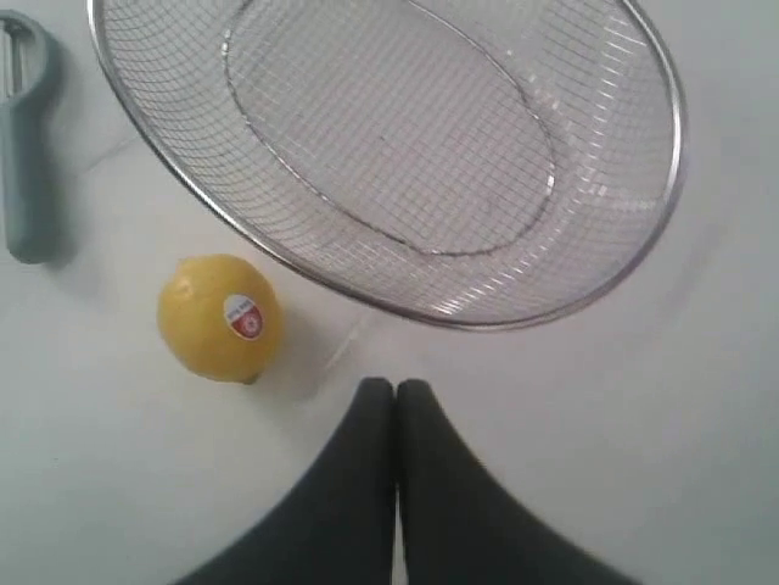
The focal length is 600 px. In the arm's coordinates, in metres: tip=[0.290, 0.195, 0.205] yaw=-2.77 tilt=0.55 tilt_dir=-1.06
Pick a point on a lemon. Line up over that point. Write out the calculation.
Lemon: pixel (220, 319)
Going straight down, the gripper lands at: (414, 400)
Gap right in the image ≈ -0.087 m
Gap up in the image ≈ 0.036 m
Image right, in the arm's axes = (cos(yaw), sin(yaw)) = (cos(-2.77), sin(-2.77)) = (-0.932, -0.363)
Image up, in the arm's axes = (-sin(yaw), cos(yaw)) = (0.363, -0.932)
Move = gap right * image right + gap up * image up = -0.087 * (-0.932, -0.363) + 0.036 * (0.363, -0.932) = (0.094, -0.002) m
Target = tip + move = (0.290, 0.195) + (0.094, -0.002) = (0.384, 0.193) m
Distance to move = sqrt(0.094^2 + (-0.002)^2) = 0.094 m
Lined up already (within 0.02 m)? 0.094 >= 0.02, so no
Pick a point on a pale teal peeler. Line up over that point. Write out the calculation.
Pale teal peeler: pixel (28, 182)
Going straight down, the gripper lands at: (414, 400)
Gap right in the image ≈ -0.219 m
Gap up in the image ≈ 0.118 m
Image right, in the arm's axes = (cos(yaw), sin(yaw)) = (cos(-2.77), sin(-2.77)) = (-0.932, -0.363)
Image up, in the arm's axes = (-sin(yaw), cos(yaw)) = (0.363, -0.932)
Move = gap right * image right + gap up * image up = -0.219 * (-0.932, -0.363) + 0.118 * (0.363, -0.932) = (0.247, -0.030) m
Target = tip + move = (0.290, 0.195) + (0.247, -0.030) = (0.537, 0.165) m
Distance to move = sqrt(0.247^2 + (-0.030)^2) = 0.249 m
Lined up already (within 0.02 m)? 0.249 >= 0.02, so no
